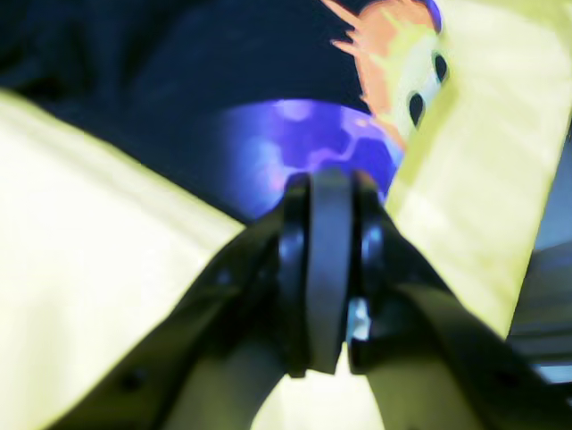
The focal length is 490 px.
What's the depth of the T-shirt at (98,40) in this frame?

0.222 m

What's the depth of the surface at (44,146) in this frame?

0.202 m

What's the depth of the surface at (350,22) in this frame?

0.265 m

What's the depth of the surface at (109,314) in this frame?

0.190 m

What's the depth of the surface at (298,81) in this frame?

0.243 m

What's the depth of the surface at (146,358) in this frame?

0.070 m

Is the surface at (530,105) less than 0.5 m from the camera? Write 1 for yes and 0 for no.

1

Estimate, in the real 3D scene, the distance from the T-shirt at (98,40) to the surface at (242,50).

0.065 m

